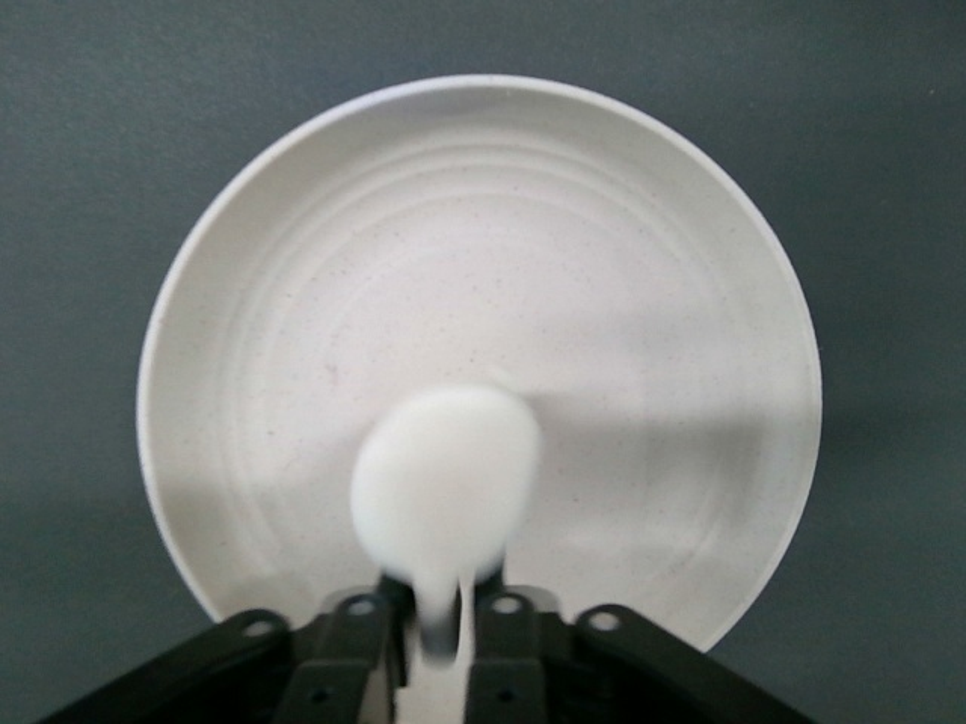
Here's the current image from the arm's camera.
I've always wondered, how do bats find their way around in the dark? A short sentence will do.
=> Many bats use echolocation, making high-pitched calls and listening for the echoes.
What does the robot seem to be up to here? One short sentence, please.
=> It seems to be moving a white, rounded object with a narrow stem over a pale round dish.
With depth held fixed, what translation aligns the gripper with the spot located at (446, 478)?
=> 0.001 meters left; 0.034 meters up
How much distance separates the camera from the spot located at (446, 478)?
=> 0.153 meters
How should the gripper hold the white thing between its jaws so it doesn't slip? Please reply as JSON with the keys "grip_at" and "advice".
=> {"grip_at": "the narrow stem", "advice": "Close the jaws firmly but gently and move slowly so it doesn't twist or slip."}
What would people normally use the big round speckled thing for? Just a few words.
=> Serving or holding food
